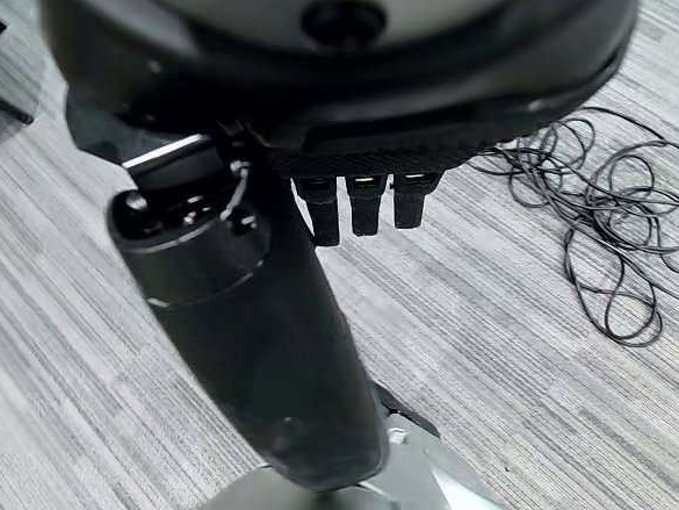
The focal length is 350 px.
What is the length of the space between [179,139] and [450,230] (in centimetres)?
64.3

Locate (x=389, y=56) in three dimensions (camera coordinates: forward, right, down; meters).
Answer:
(0.048, 0.007, -0.027)

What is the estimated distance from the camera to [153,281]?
64mm

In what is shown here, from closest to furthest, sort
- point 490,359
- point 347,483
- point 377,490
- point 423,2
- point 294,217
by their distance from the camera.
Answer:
1. point 423,2
2. point 294,217
3. point 347,483
4. point 377,490
5. point 490,359

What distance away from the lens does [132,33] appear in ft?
0.14

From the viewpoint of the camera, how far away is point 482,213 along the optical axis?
2.166 ft

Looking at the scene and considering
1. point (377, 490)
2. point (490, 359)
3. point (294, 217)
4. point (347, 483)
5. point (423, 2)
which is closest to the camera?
point (423, 2)

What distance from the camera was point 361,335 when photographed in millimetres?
630

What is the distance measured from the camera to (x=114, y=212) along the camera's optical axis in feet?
0.21

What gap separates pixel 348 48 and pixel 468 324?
0.63 metres

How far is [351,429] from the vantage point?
0.359 ft

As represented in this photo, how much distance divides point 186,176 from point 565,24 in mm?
62

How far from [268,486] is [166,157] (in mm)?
163

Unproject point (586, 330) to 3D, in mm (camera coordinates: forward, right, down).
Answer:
(594, 408, 125)

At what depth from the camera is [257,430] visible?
0.293 feet

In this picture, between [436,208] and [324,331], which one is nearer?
[324,331]

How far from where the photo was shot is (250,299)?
0.07 meters

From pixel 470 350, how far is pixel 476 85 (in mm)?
617

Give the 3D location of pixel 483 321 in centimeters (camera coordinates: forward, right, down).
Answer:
(61.4, 24.8, 11.4)

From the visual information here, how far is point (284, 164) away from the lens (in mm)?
70

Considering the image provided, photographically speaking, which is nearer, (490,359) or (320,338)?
(320,338)

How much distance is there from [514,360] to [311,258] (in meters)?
0.61

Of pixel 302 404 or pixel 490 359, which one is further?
pixel 490 359
